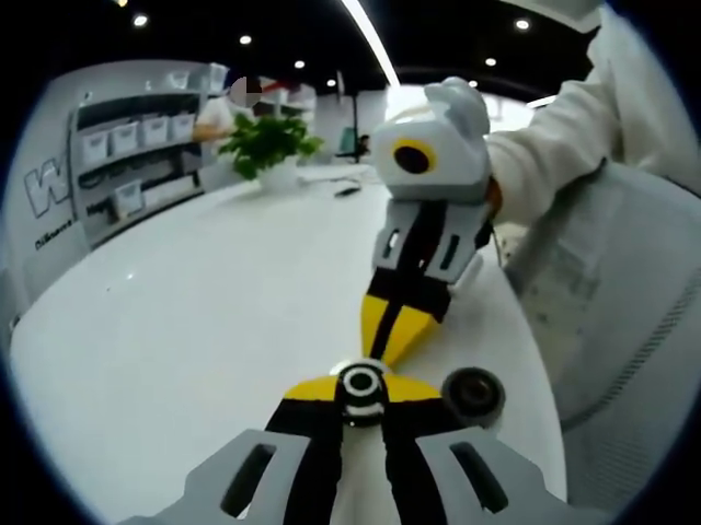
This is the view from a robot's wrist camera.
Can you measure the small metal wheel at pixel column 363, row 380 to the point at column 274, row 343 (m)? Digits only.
0.083
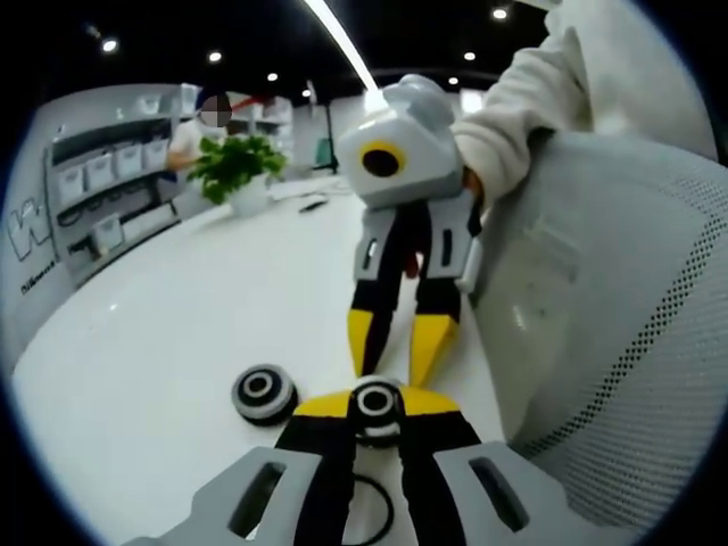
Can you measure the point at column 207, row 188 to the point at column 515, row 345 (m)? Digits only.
0.878
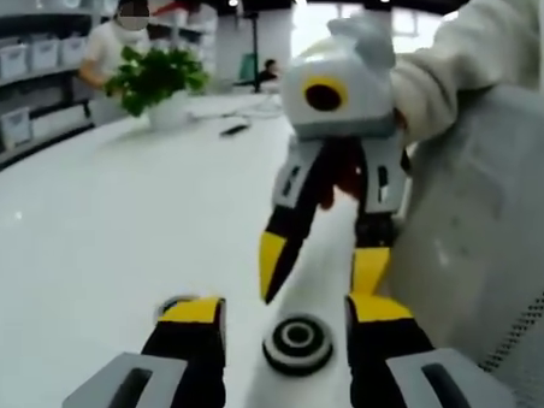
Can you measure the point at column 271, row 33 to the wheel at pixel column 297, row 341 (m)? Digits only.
5.503
